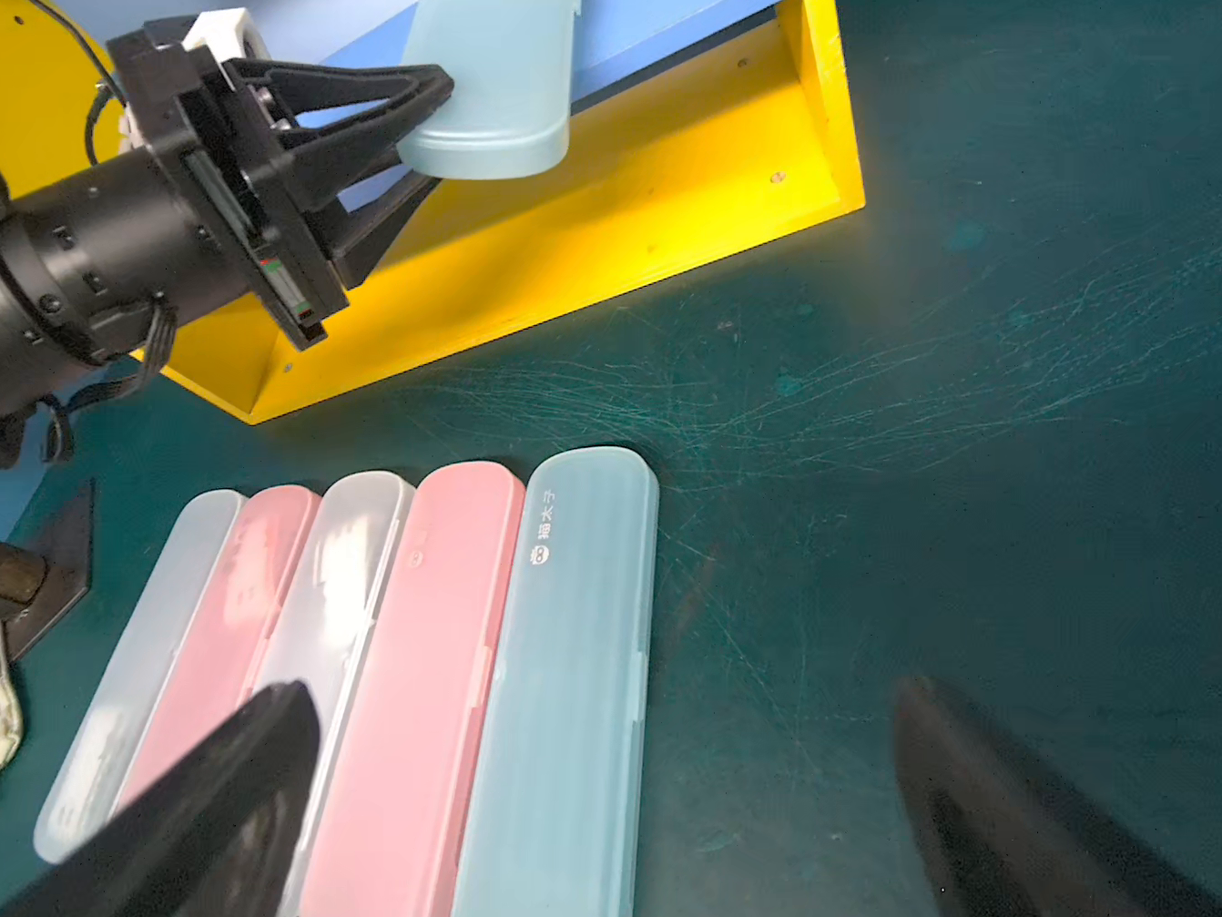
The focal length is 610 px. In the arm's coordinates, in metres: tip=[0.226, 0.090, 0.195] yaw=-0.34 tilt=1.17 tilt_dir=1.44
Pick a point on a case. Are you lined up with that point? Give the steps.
Case: pixel (494, 40)
Going straight down, the gripper lands at: (816, 818)
Gap right in the picture ≈ -0.052 m
Gap up in the picture ≈ 0.260 m
Picture right, in the arm's axes = (cos(yaw), sin(yaw)) = (cos(-0.34), sin(-0.34)) = (0.943, -0.333)
Picture up, in the arm's axes = (-sin(yaw), cos(yaw)) = (0.333, 0.943)
Move = gap right × picture right + gap up × picture up = -0.052 × (0.943, -0.333) + 0.260 × (0.333, 0.943) = (0.038, 0.262) m
New position = tip + move = (0.226, 0.090) + (0.038, 0.262) = (0.264, 0.352) m
Distance to move = √(0.038² + 0.262²) = 0.265 m
Lined up (within 0.02 m)? 0.265 ≥ 0.02, so no
